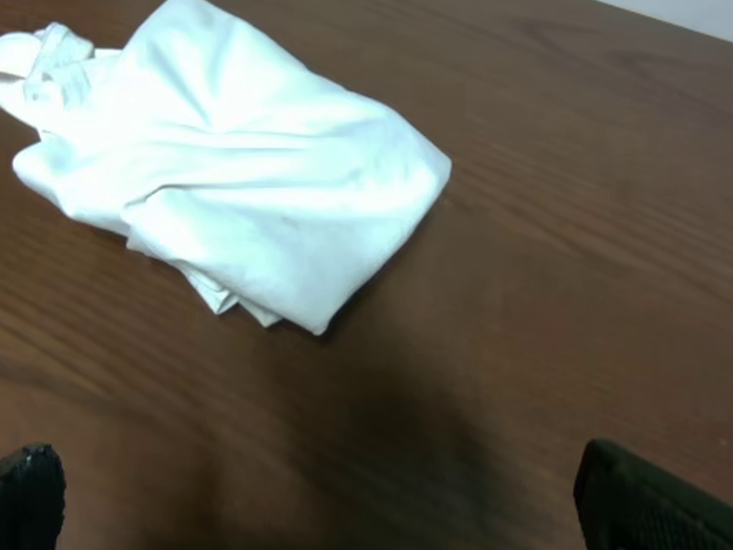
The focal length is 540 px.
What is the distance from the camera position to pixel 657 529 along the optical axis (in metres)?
0.08

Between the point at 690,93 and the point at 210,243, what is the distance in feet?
1.37

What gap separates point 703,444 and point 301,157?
0.710ft

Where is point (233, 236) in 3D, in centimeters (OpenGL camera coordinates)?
(-5.2, 1.5, -20.5)

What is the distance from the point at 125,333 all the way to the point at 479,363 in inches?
6.18

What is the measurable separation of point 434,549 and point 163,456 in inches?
4.14

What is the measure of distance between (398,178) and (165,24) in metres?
0.14

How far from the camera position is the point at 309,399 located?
0.22 metres

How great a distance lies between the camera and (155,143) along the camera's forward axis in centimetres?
23.1

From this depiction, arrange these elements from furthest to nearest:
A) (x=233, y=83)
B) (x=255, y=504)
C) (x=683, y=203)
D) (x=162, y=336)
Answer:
1. (x=683, y=203)
2. (x=233, y=83)
3. (x=162, y=336)
4. (x=255, y=504)

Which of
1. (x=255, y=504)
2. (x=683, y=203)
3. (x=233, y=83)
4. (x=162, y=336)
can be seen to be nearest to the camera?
(x=255, y=504)

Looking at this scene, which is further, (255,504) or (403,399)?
(403,399)

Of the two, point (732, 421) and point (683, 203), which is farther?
point (683, 203)

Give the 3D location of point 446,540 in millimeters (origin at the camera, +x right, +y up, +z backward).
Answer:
(29, -97, -200)

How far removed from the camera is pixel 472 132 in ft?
1.18

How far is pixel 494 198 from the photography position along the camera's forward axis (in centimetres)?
32.3

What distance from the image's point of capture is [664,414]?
25.5 cm

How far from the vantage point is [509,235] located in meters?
0.31

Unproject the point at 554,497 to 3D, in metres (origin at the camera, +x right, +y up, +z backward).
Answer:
(0.073, -0.088, -0.220)

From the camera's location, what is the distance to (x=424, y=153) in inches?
10.37

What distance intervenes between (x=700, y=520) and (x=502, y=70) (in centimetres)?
39.6

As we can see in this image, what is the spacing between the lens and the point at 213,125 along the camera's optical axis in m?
0.25

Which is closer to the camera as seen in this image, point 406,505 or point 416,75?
point 406,505
